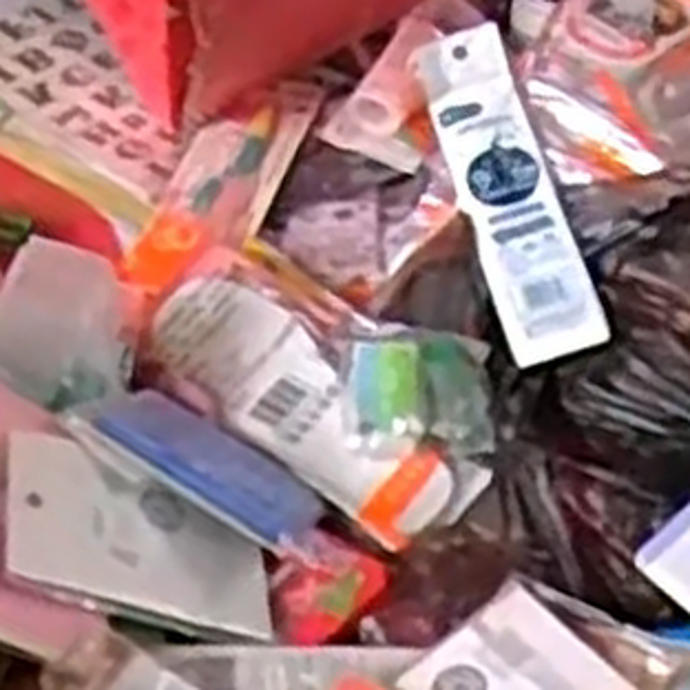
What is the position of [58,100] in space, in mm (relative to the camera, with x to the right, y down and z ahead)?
(-169, -145, 1013)

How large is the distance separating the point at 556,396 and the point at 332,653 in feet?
0.531

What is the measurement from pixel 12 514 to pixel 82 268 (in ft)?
0.438

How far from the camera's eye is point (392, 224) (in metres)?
0.928

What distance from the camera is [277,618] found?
72.6 cm

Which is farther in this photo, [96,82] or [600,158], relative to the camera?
[96,82]

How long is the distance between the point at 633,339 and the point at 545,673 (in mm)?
194

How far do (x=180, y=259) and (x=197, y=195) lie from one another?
0.283 ft

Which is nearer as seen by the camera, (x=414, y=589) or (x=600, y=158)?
(x=414, y=589)

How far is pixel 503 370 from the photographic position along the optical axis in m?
0.792

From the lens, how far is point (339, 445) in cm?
77.9

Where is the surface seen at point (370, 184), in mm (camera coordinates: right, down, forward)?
(14, -90, 951)

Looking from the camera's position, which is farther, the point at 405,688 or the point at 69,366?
the point at 69,366

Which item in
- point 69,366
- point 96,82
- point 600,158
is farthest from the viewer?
point 96,82

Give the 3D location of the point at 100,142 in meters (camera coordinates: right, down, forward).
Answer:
(-0.141, -0.117, 0.990)

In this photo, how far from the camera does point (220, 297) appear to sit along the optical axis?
851 millimetres

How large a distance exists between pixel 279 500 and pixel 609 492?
145 mm

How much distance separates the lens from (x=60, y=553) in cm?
68.0

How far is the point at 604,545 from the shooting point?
2.328 feet

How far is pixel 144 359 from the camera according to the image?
2.769ft

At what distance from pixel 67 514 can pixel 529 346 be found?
0.759 ft

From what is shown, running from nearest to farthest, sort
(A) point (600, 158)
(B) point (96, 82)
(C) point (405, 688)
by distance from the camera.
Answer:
(C) point (405, 688) < (A) point (600, 158) < (B) point (96, 82)

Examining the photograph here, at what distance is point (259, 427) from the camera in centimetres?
80.0
